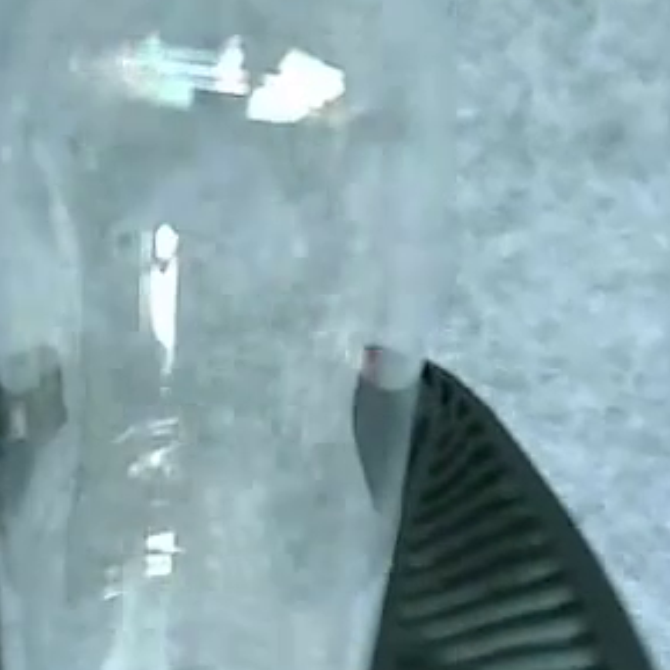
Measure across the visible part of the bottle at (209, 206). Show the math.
Actual span ≈ 5.6 cm
Edges: (19, 203), (436, 211)
Apparent span = √((436 − 19)² + (211 − 203)²) = 417 px
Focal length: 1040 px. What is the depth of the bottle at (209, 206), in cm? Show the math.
Depth = focal length × actual span ÷ apparent span = 1040 × 5.6 ÷ 417 = 14.0 cm
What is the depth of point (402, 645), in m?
0.082
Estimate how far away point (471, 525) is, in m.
0.094
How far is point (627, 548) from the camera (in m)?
0.167
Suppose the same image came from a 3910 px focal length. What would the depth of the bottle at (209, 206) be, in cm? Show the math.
Depth = focal length × actual span ÷ apparent span = 3910 × 5.6 ÷ 417 = 52.5 cm
